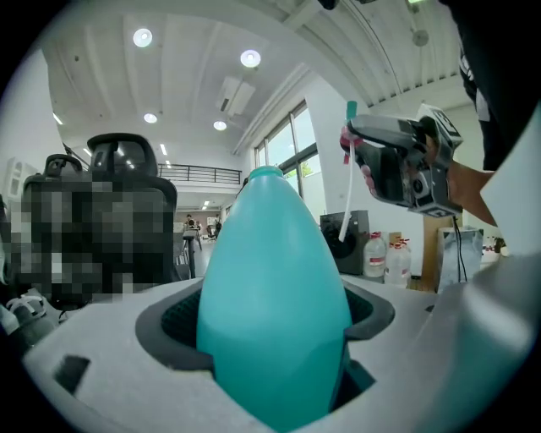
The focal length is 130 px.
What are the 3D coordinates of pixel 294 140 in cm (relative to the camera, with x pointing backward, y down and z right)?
(-365.0, -236.3, 74.8)

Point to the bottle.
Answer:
(275, 297)

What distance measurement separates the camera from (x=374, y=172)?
6.03 inches

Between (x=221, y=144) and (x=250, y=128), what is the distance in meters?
1.913

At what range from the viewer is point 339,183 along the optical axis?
234.6 cm

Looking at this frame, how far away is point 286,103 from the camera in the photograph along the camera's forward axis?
3345mm

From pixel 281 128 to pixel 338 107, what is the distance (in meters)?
2.511

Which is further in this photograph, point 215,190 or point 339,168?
point 215,190

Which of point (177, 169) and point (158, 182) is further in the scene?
point (177, 169)

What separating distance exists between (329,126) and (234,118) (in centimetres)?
390.9

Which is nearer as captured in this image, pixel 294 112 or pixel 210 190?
pixel 294 112

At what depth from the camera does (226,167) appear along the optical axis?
578.4 centimetres

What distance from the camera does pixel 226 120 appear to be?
438.0 centimetres

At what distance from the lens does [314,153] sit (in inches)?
124.79

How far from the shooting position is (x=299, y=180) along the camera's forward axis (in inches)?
146.10

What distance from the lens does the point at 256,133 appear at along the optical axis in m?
4.697

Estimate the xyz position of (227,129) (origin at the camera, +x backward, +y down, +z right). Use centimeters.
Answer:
(-482.9, -377.4, -188.4)

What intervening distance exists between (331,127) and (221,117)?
173.90 inches
